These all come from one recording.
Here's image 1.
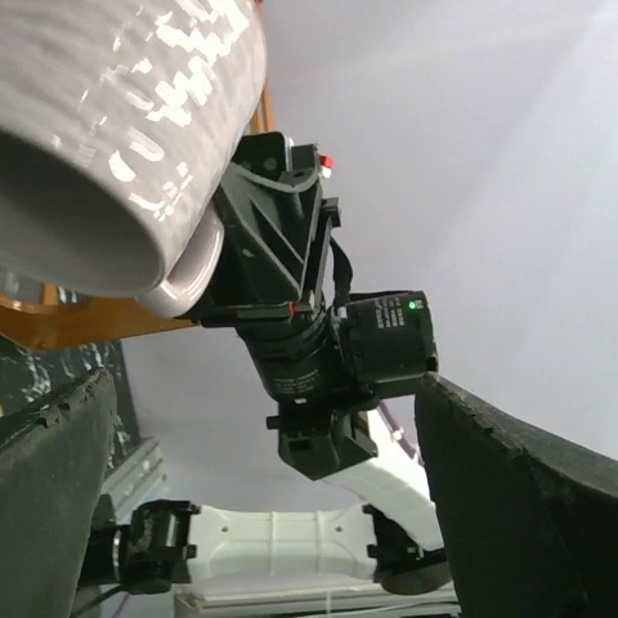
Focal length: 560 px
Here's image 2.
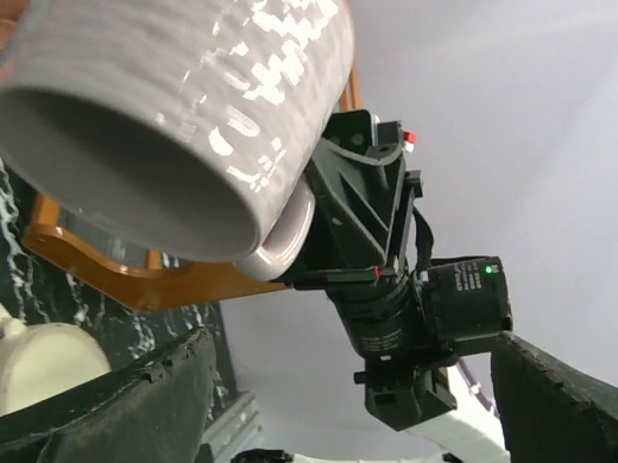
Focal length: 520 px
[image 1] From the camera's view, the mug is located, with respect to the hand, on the left.
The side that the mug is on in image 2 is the left.
